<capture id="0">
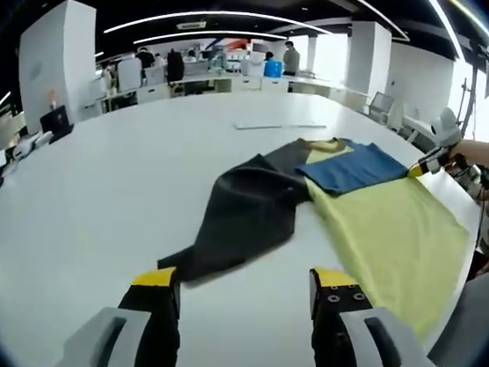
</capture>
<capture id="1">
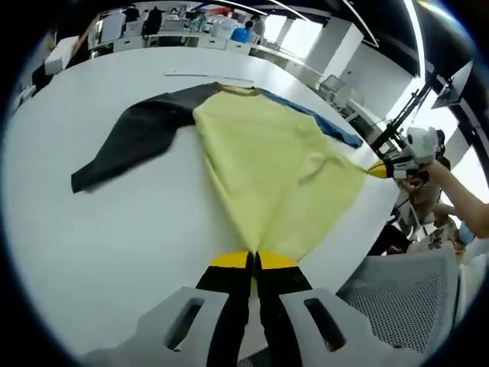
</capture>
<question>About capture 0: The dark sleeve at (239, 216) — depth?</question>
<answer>Approx. 221 mm.</answer>
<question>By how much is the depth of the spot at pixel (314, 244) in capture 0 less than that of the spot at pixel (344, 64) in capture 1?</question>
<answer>2792 mm.</answer>
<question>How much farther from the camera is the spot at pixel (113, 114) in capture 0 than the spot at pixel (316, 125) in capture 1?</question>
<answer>339 mm.</answer>
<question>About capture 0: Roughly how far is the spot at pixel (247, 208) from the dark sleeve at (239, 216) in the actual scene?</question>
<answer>Approx. 16 mm.</answer>
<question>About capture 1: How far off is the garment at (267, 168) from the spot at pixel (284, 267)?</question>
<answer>Approx. 151 mm.</answer>
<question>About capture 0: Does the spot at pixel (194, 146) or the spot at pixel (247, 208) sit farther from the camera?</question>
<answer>The spot at pixel (194, 146).</answer>
